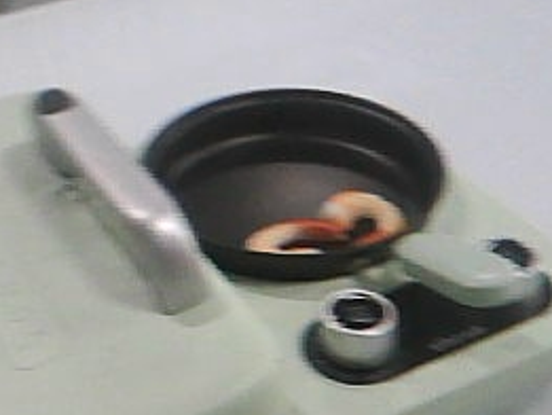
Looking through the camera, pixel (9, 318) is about 41.7 cm away.
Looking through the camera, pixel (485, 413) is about 47.1 cm away.
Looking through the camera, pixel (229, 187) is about 58.6 cm away.
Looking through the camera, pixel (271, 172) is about 59.9 cm away.
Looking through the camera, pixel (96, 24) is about 89.4 cm away.
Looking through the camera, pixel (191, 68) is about 82.6 cm away.
